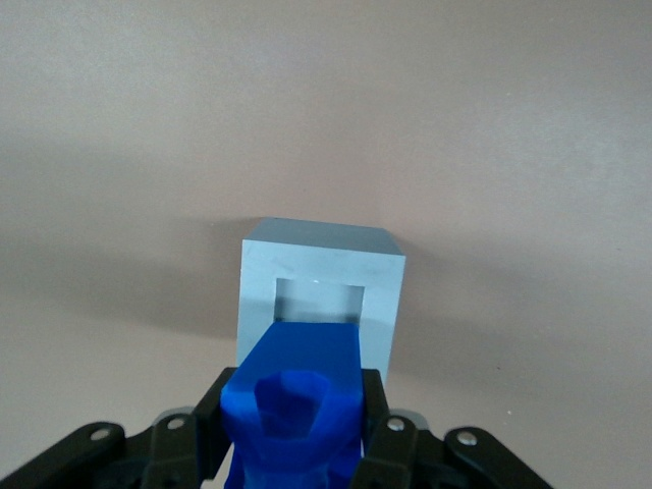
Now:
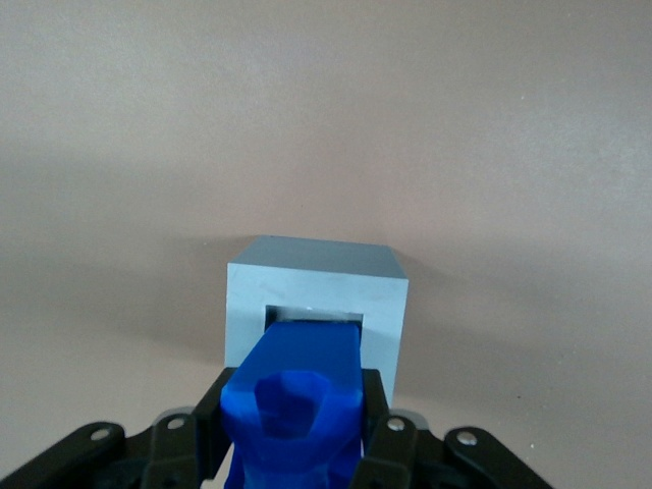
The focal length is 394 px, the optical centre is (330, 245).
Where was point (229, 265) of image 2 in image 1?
[244, 241]
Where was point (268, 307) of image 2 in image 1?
[279, 280]
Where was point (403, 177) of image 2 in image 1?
[399, 165]
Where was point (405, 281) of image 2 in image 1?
[402, 258]
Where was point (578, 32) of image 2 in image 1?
[558, 35]
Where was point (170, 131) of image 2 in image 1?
[181, 117]
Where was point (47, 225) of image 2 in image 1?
[59, 205]
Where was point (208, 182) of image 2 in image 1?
[216, 166]
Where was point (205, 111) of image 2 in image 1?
[214, 99]
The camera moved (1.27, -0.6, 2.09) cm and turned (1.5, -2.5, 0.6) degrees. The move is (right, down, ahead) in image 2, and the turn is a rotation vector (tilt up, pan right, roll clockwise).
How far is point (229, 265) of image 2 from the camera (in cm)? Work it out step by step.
Match in image 1: (244, 241)
Lens distortion: small
Without the rotation = (244, 241) rotated by (-1.5, 2.5, -0.6) degrees = (262, 252)
Disparity in x = 262 - 229 = 33 px
Pixels from centre = 262 - 330 = -68 px
Depth = (focal length * move right - pixels from centre * move ahead) / disparity = (394 * 1.27 - (-68) * 2.09) / 33 = (500.38 - (-142.12)) / 33 = 642.5 / 33 = 19.5 cm
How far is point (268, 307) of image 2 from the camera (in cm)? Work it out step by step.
Match in image 1: (279, 280)
Lens distortion: small
Without the rotation = (279, 280) rotated by (-1.5, 2.5, -0.6) degrees = (297, 291)
Disparity in x = 297 - 268 = 29 px
Pixels from centre = 297 - 330 = -33 px
Depth = (focal length * move right - pixels from centre * move ahead) / disparity = (394 * 1.27 - (-33) * 2.09) / 29 = (500.38 - (-68.97)) / 29 = 569.35 / 29 = 19.6 cm
